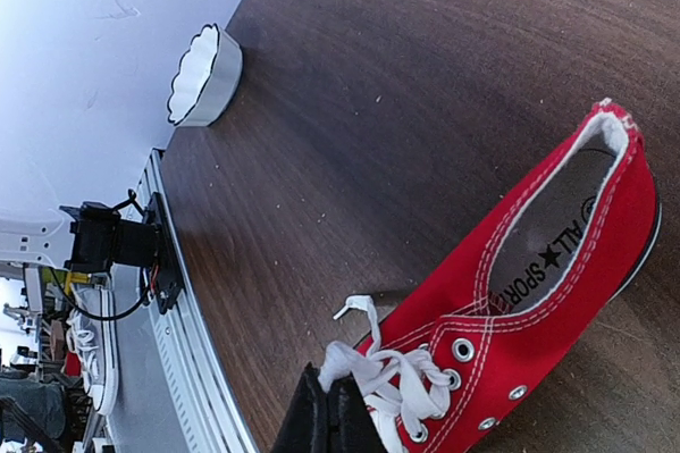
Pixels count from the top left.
Within 4 cm, is the end effector aimed at the shoe seen at (469, 345)? (Y/N) N
Still short of the shoe seen at (469, 345) after the jaws advance 1 cm straight ahead? (Y/N) Y
